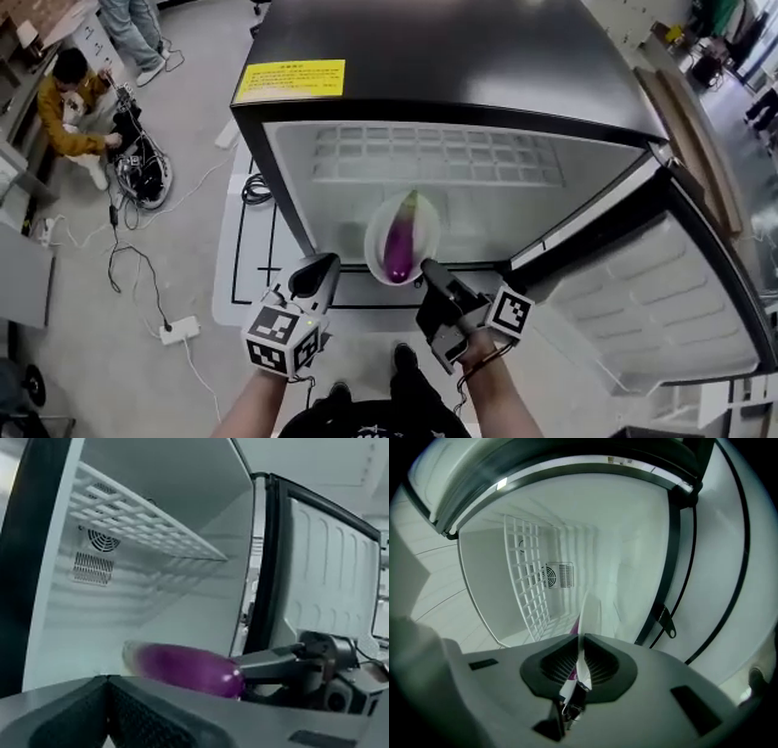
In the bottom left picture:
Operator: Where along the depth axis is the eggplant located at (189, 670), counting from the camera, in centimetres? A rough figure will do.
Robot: Approximately 17 cm.
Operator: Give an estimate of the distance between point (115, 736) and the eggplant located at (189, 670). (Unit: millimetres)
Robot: Approximately 80 mm.
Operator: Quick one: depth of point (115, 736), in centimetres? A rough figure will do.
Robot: Approximately 10 cm.
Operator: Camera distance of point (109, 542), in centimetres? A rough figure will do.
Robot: Approximately 34 cm.
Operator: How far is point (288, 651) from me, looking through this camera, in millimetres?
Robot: Approximately 235 mm.
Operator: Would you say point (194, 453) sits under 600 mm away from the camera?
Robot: Yes.
